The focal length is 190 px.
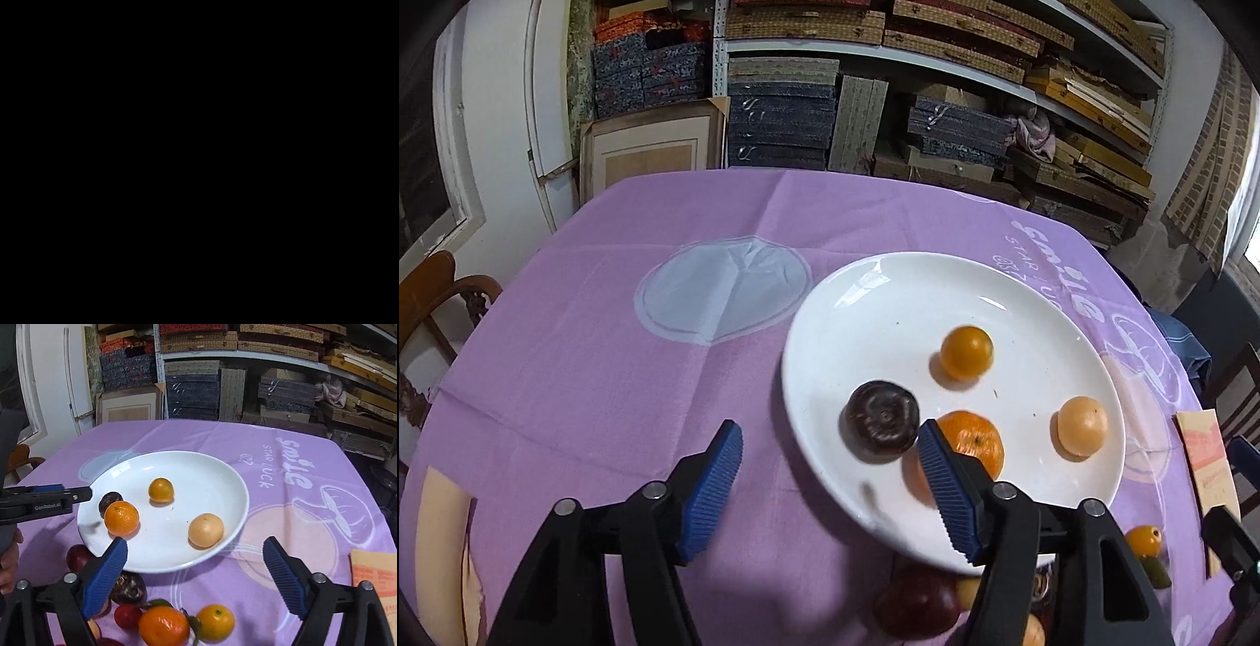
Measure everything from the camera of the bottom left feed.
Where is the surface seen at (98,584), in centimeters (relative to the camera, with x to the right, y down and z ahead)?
(-4.5, 4.5, 6.8)

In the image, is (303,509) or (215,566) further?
(303,509)

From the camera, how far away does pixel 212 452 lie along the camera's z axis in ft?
1.47

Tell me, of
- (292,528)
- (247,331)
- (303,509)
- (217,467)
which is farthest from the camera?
(247,331)

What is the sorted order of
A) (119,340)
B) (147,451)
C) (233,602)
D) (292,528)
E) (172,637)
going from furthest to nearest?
(119,340) > (147,451) > (292,528) > (233,602) > (172,637)

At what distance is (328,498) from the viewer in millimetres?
298

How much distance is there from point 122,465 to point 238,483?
217 mm

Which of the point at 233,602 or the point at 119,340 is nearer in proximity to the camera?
the point at 233,602

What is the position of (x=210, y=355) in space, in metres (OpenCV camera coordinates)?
(0.084, -0.850, 1.029)

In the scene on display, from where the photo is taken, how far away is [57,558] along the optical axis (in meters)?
0.21

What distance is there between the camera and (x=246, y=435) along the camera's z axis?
1.731ft

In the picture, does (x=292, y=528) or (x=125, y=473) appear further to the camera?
(x=125, y=473)

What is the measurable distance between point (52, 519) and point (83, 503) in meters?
0.10

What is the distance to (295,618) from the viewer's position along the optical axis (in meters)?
0.15

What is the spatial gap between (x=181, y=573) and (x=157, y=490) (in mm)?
133

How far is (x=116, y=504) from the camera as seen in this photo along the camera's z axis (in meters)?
0.23

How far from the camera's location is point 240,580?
193mm

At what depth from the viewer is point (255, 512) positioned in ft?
0.92

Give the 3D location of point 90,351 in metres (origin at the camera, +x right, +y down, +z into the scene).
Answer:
(-0.910, -1.154, 1.105)

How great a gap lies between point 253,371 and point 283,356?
0.28m

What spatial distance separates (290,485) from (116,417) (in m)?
1.43

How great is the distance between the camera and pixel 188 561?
7.63 inches

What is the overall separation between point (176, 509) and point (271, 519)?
0.14 meters
